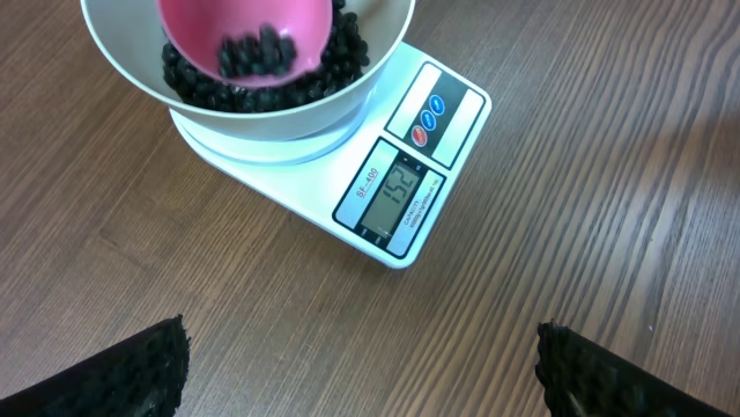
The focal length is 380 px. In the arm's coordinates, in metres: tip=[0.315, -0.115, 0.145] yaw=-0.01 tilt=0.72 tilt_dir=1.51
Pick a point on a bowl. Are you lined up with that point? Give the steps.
Bowl: pixel (124, 24)
Going straight down, the gripper lands at: (358, 322)
Gap right in the image ≈ -0.127 m
Gap up in the image ≈ 0.151 m
Image right, in the arm's axes = (cos(yaw), sin(yaw)) = (cos(-0.01), sin(-0.01)) = (1.000, -0.010)
Image up, in the arm's axes = (-sin(yaw), cos(yaw)) = (0.010, 1.000)
Move = gap right · image right + gap up · image up = -0.127 · (1.000, -0.010) + 0.151 · (0.010, 1.000) = (-0.125, 0.152) m
Target = tip + move = (0.315, -0.115) + (-0.125, 0.152) = (0.190, 0.037) m
Distance to move = √((-0.125)² + 0.152²) = 0.197 m
Lined up (within 0.02 m)? 0.197 ≥ 0.02, so no
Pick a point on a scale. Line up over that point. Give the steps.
Scale: pixel (363, 175)
Going straight down, the gripper lands at: (358, 322)
Gap right in the image ≈ 0.002 m
Gap up in the image ≈ 0.095 m
Image right, in the arm's axes = (cos(yaw), sin(yaw)) = (cos(-0.01), sin(-0.01)) = (1.000, -0.010)
Image up, in the arm's axes = (-sin(yaw), cos(yaw)) = (0.010, 1.000)
Move = gap right · image right + gap up · image up = 0.002 · (1.000, -0.010) + 0.095 · (0.010, 1.000) = (0.003, 0.095) m
Target = tip + move = (0.315, -0.115) + (0.003, 0.095) = (0.318, -0.020) m
Distance to move = √(0.003² + 0.095²) = 0.095 m
Lined up to begin with (within 0.02 m)? 0.095 ≥ 0.02, so no
